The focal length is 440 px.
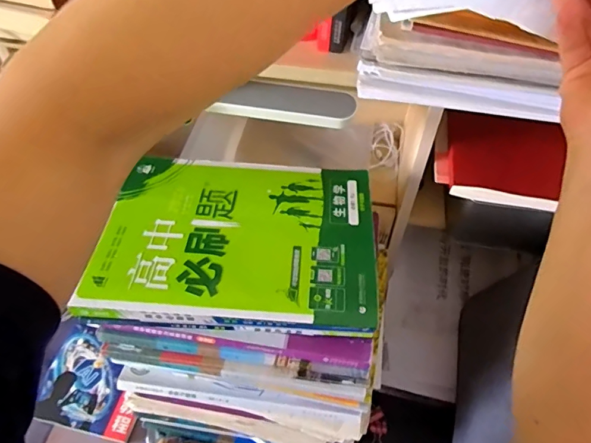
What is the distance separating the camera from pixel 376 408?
65.8 centimetres

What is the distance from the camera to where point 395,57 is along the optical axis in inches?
14.15

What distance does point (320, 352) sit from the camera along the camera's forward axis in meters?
0.459

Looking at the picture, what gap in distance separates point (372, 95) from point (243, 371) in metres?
0.317

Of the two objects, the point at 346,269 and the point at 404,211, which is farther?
the point at 404,211

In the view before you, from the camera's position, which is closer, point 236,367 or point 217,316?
point 217,316

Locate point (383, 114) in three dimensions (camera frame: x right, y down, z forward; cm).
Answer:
(13.7, -16.8, 68.4)

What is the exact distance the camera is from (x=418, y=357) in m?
0.698

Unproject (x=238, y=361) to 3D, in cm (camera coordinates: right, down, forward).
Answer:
(-6.1, 15.1, 47.3)

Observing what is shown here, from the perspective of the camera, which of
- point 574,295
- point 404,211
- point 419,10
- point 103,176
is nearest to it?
point 103,176

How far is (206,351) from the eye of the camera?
0.473 m

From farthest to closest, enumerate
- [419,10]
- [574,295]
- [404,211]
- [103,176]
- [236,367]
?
1. [404,211]
2. [236,367]
3. [419,10]
4. [574,295]
5. [103,176]

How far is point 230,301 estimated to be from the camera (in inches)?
16.36

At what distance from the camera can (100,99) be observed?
0.164m

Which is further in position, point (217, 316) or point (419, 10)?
point (217, 316)

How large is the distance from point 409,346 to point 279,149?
1.228 feet

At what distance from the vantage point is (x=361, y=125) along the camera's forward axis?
0.694 m

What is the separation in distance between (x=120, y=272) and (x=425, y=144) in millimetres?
365

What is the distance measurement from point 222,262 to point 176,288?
5.1cm

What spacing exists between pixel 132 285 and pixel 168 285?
35 millimetres

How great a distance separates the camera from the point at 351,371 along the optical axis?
0.460 meters

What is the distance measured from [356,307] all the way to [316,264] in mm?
60

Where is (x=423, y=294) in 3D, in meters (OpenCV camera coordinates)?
(0.218, 0.124, 0.746)
